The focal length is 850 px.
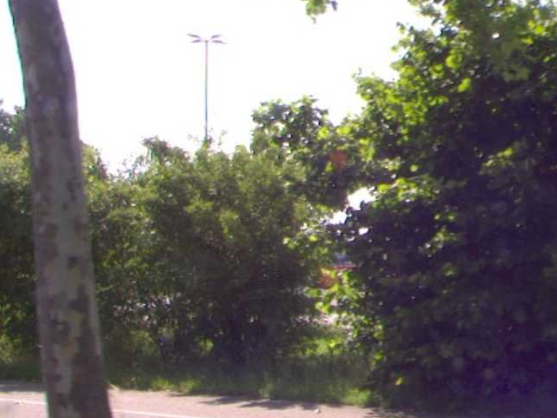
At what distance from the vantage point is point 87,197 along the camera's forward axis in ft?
16.2

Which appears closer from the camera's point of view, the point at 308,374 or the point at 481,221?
the point at 481,221

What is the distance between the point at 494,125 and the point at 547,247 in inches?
62.6

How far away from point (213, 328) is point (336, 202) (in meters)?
4.75

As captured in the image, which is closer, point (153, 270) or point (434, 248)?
point (434, 248)

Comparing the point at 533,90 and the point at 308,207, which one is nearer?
the point at 533,90

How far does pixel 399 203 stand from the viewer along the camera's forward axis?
33.4ft

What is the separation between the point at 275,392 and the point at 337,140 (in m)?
3.42

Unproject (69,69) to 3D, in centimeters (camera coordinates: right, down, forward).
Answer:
(-110, -71, 495)

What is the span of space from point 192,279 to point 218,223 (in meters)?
2.33

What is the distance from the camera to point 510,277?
10.2 metres

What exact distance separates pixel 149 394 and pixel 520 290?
567cm

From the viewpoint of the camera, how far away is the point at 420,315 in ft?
32.5

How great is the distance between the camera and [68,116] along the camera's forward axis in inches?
193

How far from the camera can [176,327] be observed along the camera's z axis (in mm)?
15751

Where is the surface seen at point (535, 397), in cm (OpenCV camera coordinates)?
(296, 208, 942)

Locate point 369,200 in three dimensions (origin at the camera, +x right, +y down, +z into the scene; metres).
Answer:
(1.21, -0.11, 11.17)

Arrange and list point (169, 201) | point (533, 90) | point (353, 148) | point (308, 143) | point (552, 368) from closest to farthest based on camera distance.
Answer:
1. point (533, 90)
2. point (552, 368)
3. point (353, 148)
4. point (308, 143)
5. point (169, 201)

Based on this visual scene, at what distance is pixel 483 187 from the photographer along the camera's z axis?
33.1ft

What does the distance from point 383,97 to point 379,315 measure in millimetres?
2560

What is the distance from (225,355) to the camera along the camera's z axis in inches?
560

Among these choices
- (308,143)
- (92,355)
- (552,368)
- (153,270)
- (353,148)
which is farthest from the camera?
(153,270)

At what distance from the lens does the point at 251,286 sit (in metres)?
14.1
